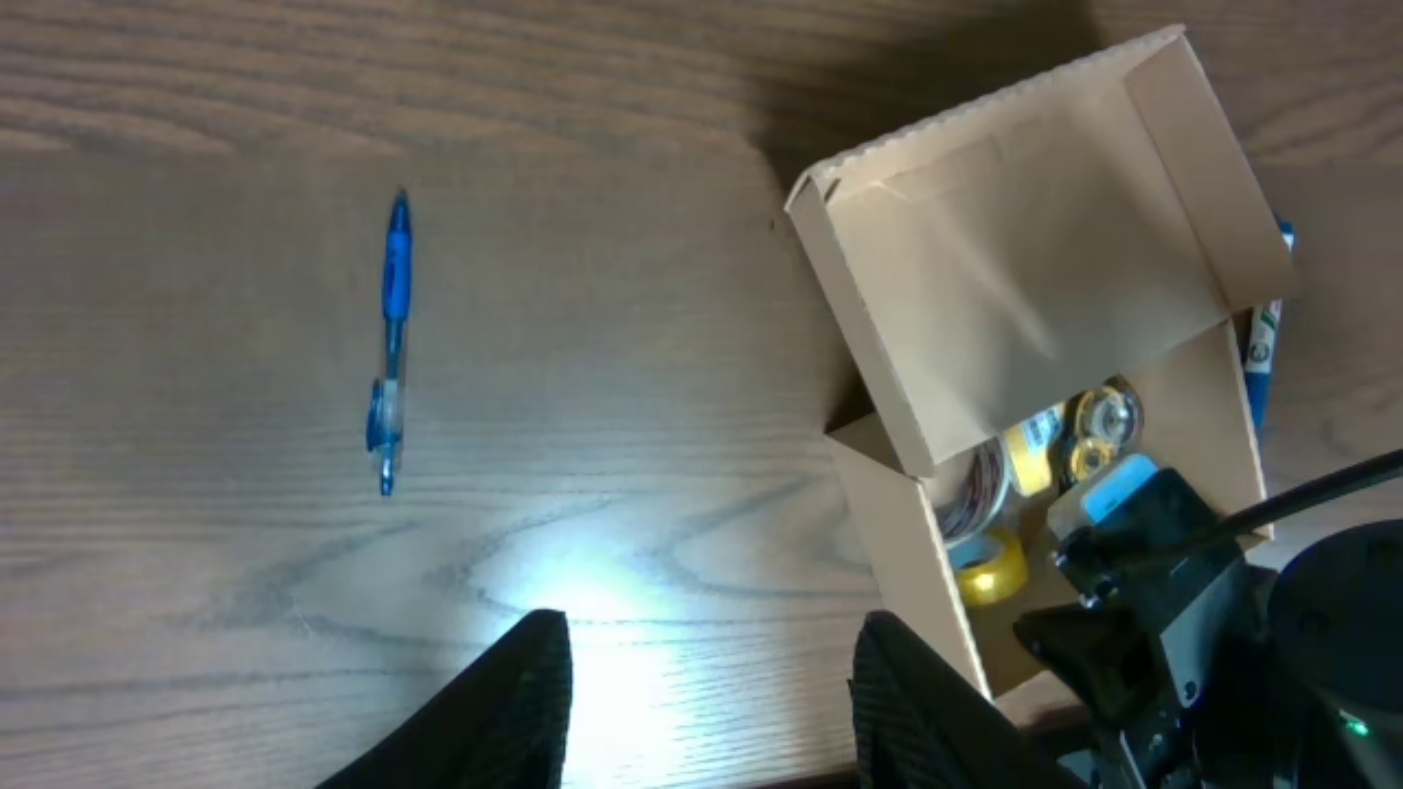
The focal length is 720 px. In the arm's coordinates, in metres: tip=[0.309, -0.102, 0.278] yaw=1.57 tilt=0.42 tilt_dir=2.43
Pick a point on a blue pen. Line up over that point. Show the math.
Blue pen: pixel (386, 391)
Where the gripper would land: (547, 384)
Gap right in the picture ≈ -0.078 m
Gap up in the picture ≈ -0.001 m
Picture right, in the arm's axes = (cos(yaw), sin(yaw)) = (cos(1.57), sin(1.57)) = (0.001, 1.000)
Picture up, in the arm's axes = (-sin(yaw), cos(yaw)) = (-1.000, 0.001)
Move = gap right × picture right + gap up × picture up = -0.078 × (0.001, 1.000) + (-0.001) × (-1.000, 0.001) = (0.001, -0.078) m
New position = tip + move = (0.309, -0.102) + (0.001, -0.078) = (0.310, -0.180) m
Distance to move = √(0.001² + (-0.078)²) = 0.078 m
Lined up already (within 0.02 m)? 0.078 ≥ 0.02, so no
